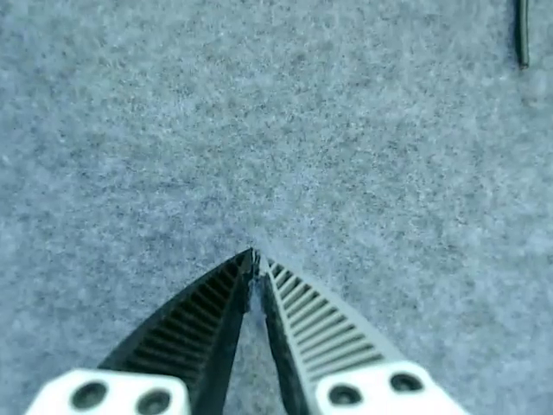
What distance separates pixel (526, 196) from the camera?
13.6 cm
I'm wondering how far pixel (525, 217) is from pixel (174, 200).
12.1 cm
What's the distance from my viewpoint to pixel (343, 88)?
13.7 cm
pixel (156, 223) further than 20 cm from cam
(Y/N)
N
